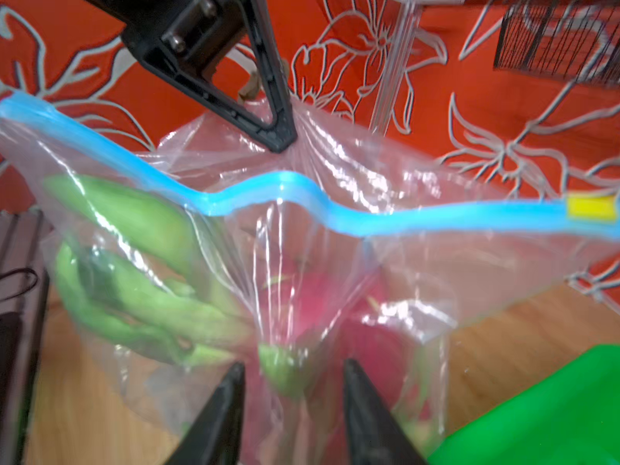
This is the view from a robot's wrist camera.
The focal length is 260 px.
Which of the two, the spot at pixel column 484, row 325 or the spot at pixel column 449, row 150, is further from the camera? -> the spot at pixel column 449, row 150
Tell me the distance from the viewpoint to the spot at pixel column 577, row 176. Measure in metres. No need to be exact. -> about 0.47 m
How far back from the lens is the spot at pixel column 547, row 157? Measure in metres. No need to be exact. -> about 0.50 m
